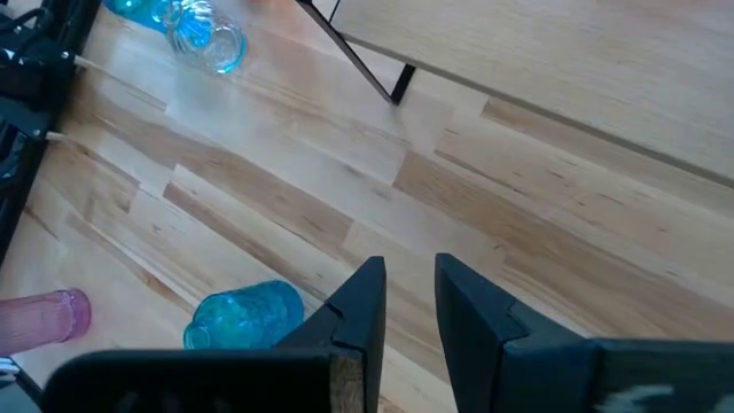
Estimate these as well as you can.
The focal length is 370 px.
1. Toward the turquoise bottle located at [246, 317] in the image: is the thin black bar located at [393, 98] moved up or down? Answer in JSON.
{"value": "down"}
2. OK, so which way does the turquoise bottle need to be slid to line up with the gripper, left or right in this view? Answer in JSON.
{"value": "right"}
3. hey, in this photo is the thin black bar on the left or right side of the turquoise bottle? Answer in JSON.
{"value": "right"}
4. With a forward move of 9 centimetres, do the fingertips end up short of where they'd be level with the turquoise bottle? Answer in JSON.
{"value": true}
